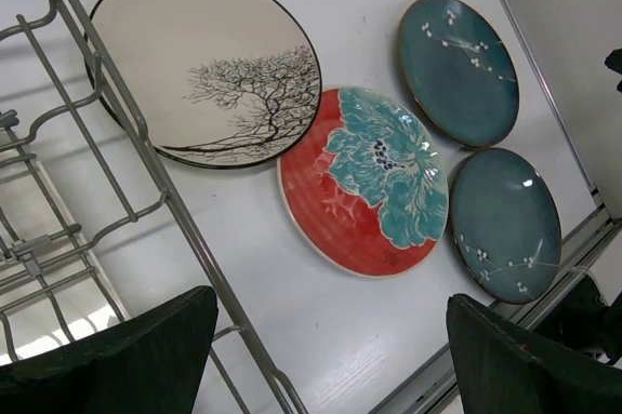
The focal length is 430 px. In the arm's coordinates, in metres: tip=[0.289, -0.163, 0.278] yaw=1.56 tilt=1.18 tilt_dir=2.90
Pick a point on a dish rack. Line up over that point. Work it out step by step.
Dish rack: at (35, 258)
Spot straight below the gripper: (196, 331)
Gap right in the image ≈ -0.120 m
Gap up in the image ≈ 0.044 m
Image right, in the arm's axes = (cos(yaw), sin(yaw)) = (cos(1.56), sin(1.56)) = (0.011, 1.000)
Image up, in the arm's axes = (-sin(yaw), cos(yaw)) = (-1.000, 0.011)
Move = gap right × image right + gap up × image up = -0.120 × (0.011, 1.000) + 0.044 × (-1.000, 0.011) = (-0.045, -0.120) m
Goal = tip + move = (0.289, -0.163) + (-0.045, -0.120) = (0.244, -0.283) m
Distance to move = √((-0.045)² + (-0.120)²) = 0.128 m
Lined up to begin with (within 0.02 m)? 0.128 ≥ 0.02, so no
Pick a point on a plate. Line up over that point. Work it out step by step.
Plate: at (364, 182)
Spot straight below the gripper: (196, 331)
Gap right in the image ≈ 0.164 m
Gap up in the image ≈ 0.171 m
Image right, in the arm's axes = (cos(yaw), sin(yaw)) = (cos(1.56), sin(1.56)) = (0.011, 1.000)
Image up, in the arm's axes = (-sin(yaw), cos(yaw)) = (-1.000, 0.011)
Move = gap right × image right + gap up × image up = 0.164 × (0.011, 1.000) + 0.171 × (-1.000, 0.011) = (-0.169, 0.166) m
Goal = tip + move = (0.289, -0.163) + (-0.169, 0.166) = (0.120, 0.003) m
Distance to move = √((-0.169)² + 0.166²) = 0.237 m
Lined up to begin with (within 0.02 m)? 0.237 ≥ 0.02, so no
